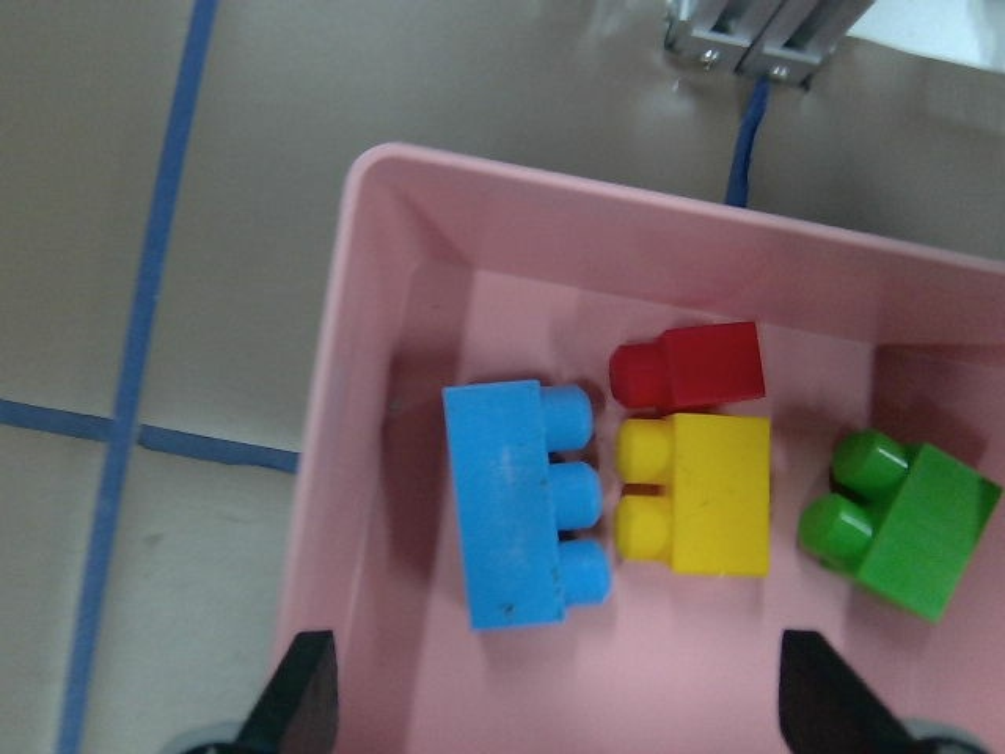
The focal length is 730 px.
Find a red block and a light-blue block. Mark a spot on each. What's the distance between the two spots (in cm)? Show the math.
Red block: pixel (707, 365), depth ≈ 29.6 cm
Light-blue block: pixel (518, 498), depth ≈ 28.4 cm
Gap in the image plane ≈ 9.3 cm
Depth gap = 29.6 - 28.4 = 1.2 cm
Straight-line distance = √(gap in the image plane² + depth gap²) = √(9.3² + 1.2²) = 9.4 cm
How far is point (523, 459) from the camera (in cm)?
28.6
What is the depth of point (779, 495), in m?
0.32
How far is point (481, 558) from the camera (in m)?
0.28
